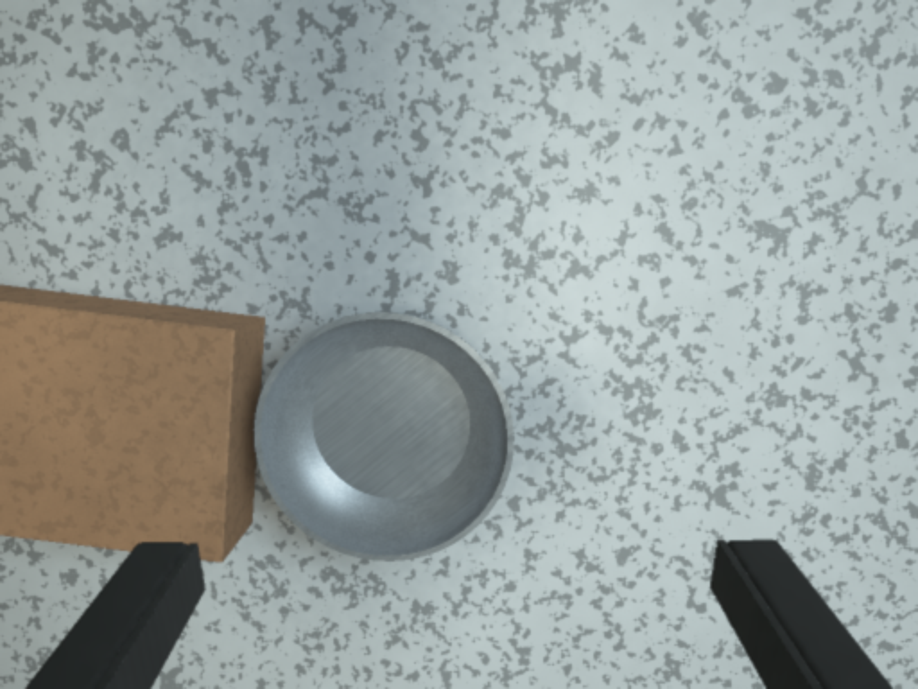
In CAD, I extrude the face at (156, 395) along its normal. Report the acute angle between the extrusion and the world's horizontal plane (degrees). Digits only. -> 90
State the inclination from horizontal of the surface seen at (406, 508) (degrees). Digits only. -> 36
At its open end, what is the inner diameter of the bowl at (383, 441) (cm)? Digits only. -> 9
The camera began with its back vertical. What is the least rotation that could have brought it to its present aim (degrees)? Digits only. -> 79
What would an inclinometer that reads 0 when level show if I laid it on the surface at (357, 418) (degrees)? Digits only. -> 0
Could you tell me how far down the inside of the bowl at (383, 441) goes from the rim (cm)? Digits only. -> 2
